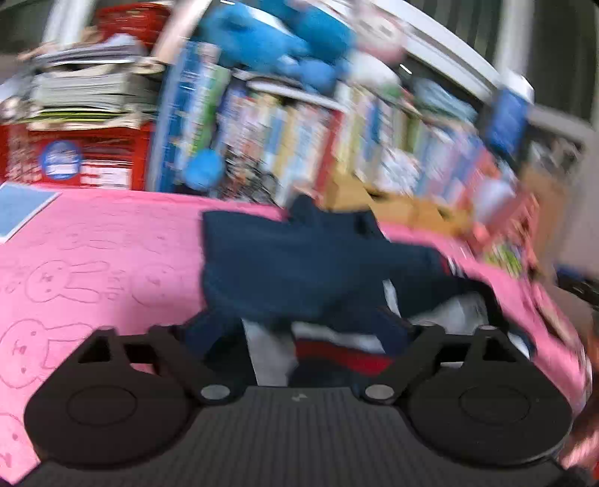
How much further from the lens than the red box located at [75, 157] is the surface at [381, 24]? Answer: 12.8 cm
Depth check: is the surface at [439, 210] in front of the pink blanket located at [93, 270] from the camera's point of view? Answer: nope
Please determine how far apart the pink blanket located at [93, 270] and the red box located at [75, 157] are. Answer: 26.4 cm
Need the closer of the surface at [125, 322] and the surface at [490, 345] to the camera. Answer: the surface at [490, 345]
